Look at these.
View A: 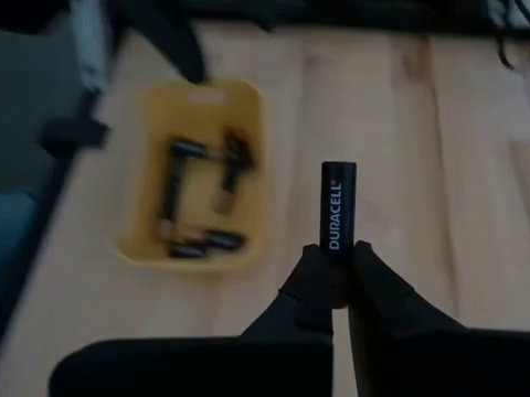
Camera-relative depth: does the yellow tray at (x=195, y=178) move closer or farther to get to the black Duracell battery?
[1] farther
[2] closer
[2] closer
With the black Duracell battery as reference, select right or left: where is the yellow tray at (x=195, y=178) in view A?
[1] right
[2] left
[2] left
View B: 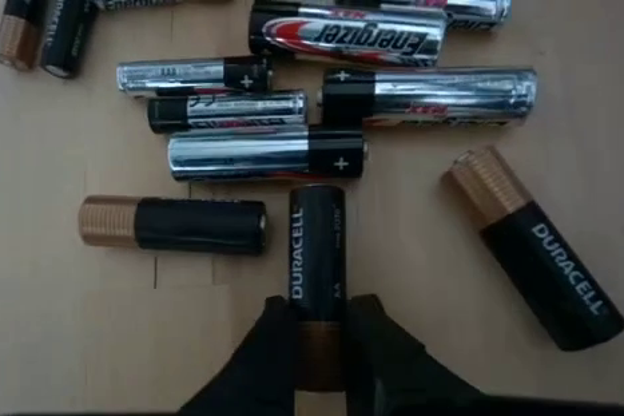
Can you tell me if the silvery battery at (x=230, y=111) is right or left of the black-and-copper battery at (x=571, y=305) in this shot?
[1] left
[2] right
[1] left
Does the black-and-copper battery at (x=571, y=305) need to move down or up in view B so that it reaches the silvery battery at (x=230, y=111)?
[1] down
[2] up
[2] up
